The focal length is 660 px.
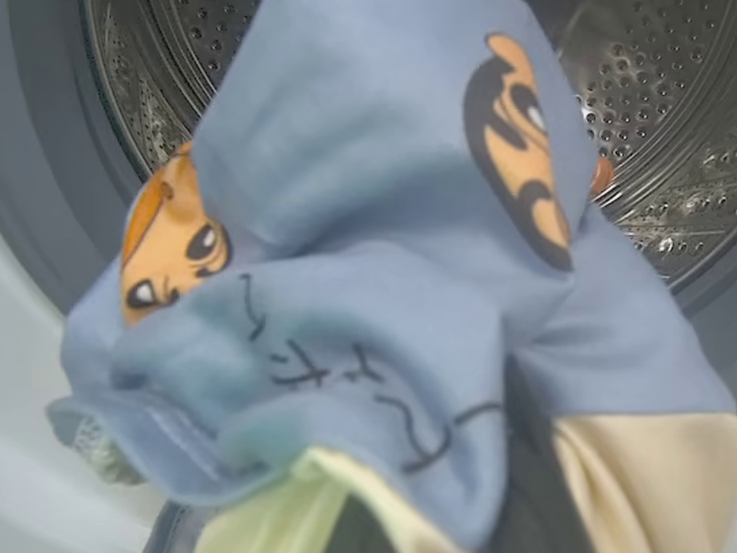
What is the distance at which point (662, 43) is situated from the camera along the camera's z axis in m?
0.479

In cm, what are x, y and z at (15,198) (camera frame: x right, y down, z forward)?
(-10.6, -2.4, 21.5)

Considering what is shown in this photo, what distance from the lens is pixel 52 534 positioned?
0.283m

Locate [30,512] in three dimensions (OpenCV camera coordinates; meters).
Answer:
(-0.129, 0.090, 0.279)

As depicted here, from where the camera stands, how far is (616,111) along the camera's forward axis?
20.28 inches

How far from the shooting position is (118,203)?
25.1 centimetres

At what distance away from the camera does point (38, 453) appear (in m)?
0.279

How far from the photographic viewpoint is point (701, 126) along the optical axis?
498 mm

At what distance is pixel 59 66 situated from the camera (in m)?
0.221

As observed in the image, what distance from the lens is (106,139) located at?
26.2 centimetres

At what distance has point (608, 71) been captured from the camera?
501 millimetres
